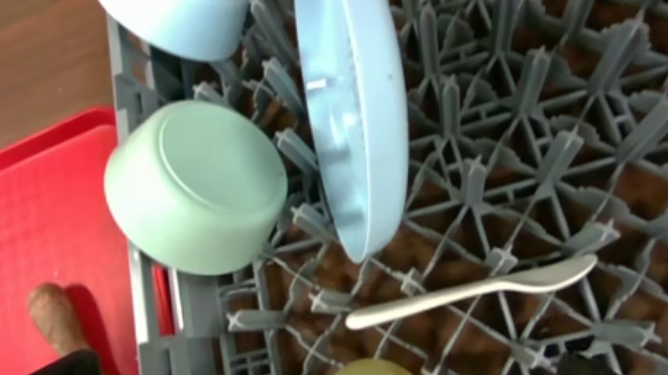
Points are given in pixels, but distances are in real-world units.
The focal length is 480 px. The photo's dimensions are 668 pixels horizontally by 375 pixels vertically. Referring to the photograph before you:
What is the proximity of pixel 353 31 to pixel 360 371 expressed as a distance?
0.629 ft

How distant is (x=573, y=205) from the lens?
323mm

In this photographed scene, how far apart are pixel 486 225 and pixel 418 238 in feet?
0.156

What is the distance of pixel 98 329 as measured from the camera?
39.5 cm

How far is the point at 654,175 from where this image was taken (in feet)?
1.042

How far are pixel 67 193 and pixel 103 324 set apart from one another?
13.2 centimetres

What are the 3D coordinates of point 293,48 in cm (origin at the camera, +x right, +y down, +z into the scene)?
(-3.3, -11.3, 39.1)

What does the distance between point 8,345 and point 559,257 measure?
0.464 m

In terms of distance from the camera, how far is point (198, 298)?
33.7 centimetres

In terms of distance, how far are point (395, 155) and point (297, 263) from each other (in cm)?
18.7

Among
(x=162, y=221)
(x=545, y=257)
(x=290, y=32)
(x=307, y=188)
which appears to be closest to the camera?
(x=162, y=221)

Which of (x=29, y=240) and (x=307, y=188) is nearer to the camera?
(x=307, y=188)

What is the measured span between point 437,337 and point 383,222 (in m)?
0.148

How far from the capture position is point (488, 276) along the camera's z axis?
1.063 ft

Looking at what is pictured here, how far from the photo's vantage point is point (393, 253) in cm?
34.6

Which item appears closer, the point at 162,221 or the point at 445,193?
the point at 162,221

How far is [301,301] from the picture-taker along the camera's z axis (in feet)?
1.158

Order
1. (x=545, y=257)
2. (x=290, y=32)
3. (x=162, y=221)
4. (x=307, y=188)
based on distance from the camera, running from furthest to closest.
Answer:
(x=290, y=32)
(x=307, y=188)
(x=545, y=257)
(x=162, y=221)

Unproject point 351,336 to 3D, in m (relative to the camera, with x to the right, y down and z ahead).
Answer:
(0.013, 0.107, 0.337)

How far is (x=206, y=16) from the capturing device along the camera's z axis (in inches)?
13.30

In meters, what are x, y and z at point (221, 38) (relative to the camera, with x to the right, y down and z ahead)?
(-0.085, -0.113, 0.360)

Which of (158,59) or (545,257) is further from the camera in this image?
(158,59)

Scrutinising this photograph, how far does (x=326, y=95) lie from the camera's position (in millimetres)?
349
